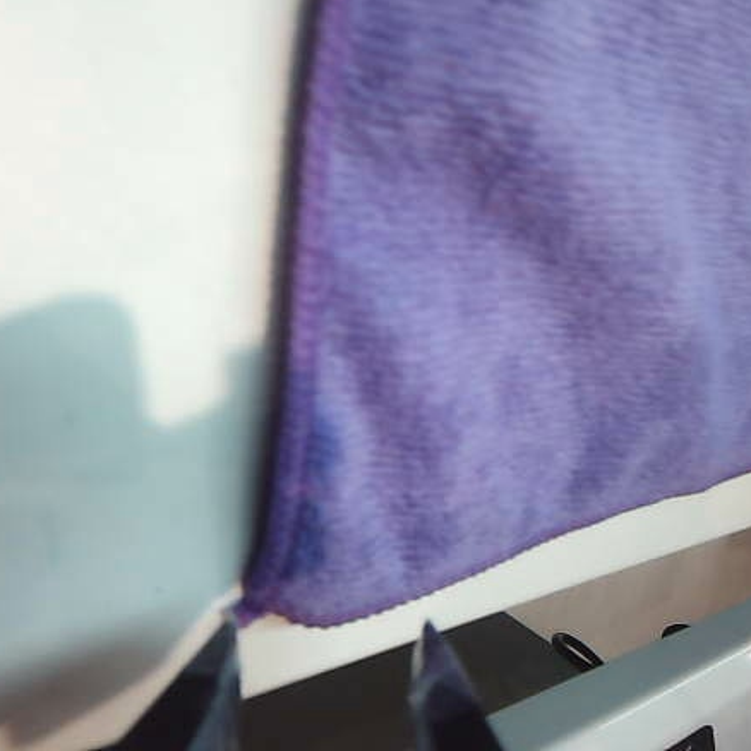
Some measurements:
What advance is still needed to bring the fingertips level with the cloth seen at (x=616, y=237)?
Roughly 0.078 metres.
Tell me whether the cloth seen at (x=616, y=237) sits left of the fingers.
No
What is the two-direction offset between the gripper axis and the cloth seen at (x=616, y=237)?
0.050 metres to the right, 0.024 metres up.
